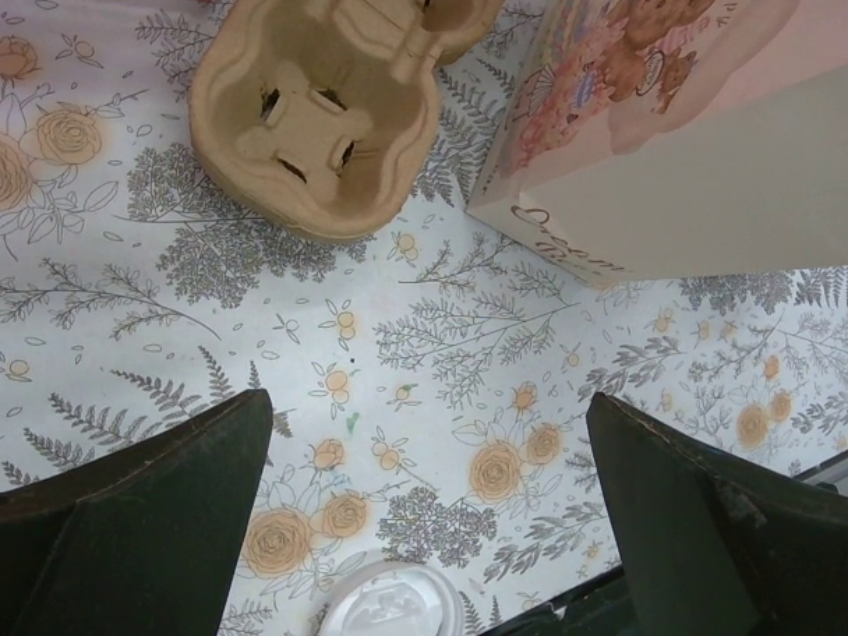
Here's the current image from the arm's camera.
> How far to the side of the end effector does the brown cardboard carrier located at (314, 98) lie?
Left 6.3 centimeters.
> The brown cardboard carrier located at (314, 98): how far in front of the fingers, along the direction the hand points?
~19.6 centimeters.
